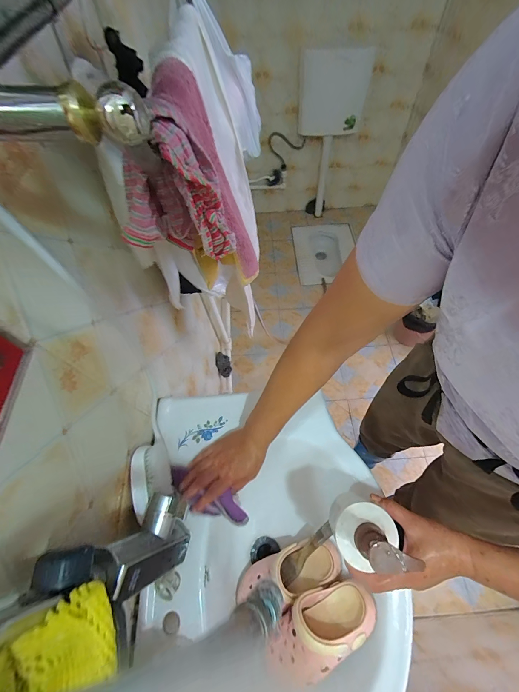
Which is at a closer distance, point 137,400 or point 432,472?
point 137,400

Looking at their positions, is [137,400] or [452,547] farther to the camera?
[137,400]

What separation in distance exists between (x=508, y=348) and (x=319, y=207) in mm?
2204

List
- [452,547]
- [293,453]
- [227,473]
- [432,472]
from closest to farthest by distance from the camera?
[452,547] → [227,473] → [293,453] → [432,472]

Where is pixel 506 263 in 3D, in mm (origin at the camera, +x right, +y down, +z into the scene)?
(159, -52, 169)

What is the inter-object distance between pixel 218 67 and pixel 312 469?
749 mm

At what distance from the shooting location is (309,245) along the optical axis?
1967mm

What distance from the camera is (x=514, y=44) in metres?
0.137

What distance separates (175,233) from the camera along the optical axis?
1.061 ft

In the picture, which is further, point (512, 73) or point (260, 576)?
point (260, 576)

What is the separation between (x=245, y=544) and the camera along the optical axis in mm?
539

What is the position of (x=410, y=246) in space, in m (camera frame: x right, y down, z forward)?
(0.121, -0.077, 0.215)

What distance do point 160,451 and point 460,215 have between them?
19.72 inches

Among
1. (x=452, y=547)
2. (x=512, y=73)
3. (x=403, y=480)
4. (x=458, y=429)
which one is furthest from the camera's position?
(x=403, y=480)

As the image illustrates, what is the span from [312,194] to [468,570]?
222.3 cm

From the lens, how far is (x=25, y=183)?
0.314 m

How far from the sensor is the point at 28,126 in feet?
0.601

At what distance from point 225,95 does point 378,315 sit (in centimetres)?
50.0

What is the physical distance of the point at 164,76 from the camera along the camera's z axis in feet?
0.946

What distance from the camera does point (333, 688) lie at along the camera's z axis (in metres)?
0.357

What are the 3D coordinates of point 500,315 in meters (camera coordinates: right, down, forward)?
(0.174, -0.021, 0.188)

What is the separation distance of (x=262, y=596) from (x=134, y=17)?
86.5 cm

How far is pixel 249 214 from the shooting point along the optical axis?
27.11 inches
